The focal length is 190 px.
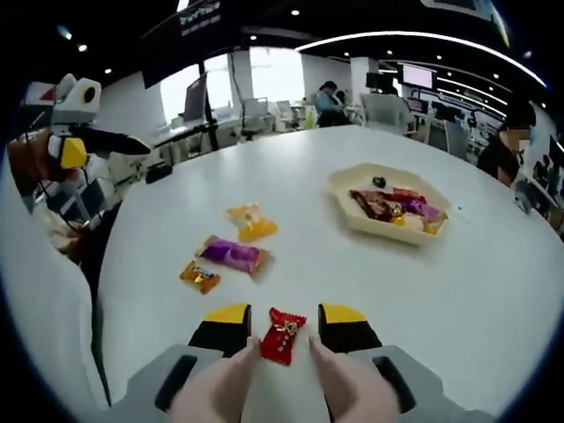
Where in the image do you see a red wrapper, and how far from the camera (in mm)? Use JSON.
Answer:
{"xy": [282, 334], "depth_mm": 126}

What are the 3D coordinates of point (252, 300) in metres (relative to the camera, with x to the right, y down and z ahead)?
(-0.031, 0.077, 0.162)

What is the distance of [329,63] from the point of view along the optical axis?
14.311ft

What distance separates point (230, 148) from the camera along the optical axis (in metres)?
0.644

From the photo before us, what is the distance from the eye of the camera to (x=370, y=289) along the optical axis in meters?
0.159

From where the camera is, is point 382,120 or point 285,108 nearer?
point 382,120

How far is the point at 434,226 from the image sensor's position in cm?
17.6

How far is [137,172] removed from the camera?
10.288 ft

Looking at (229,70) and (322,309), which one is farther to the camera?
(229,70)

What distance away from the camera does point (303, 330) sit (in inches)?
5.31

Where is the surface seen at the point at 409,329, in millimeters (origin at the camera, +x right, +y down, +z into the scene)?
(110, 98, 116)

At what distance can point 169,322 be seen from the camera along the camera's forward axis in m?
0.138

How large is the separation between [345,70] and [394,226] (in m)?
7.063

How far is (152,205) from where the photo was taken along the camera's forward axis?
1.108 feet

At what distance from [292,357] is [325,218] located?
18.3 centimetres

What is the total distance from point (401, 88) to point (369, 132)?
4747mm

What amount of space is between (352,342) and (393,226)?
0.158 meters

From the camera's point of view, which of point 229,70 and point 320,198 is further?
point 229,70

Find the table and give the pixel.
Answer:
(493, 291)

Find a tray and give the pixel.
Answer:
[352,211]
